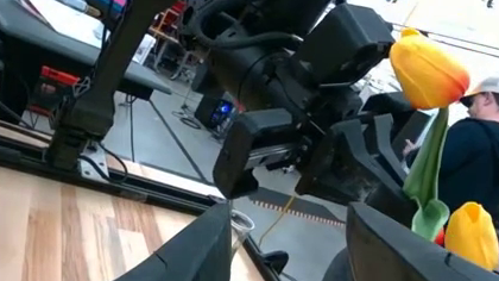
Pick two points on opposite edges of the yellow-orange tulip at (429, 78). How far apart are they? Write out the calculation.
True size ~ 4.9 cm
Edges: (390, 47), (456, 100)
Apparent size = sqrt((456 - 390)**2 + (100 - 47)**2) = 85 px
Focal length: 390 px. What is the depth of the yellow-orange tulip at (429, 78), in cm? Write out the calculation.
Depth = focal length * true size / apparent size = 390 * 4.9 / 85 = 22.5 cm
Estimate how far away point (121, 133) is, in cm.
373.1
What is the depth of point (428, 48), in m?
0.22
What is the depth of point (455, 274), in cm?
6.6
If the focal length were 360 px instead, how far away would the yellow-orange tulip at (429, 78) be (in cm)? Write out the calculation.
Depth = focal length * true size / apparent size = 360 * 4.9 / 85 = 20.8 cm
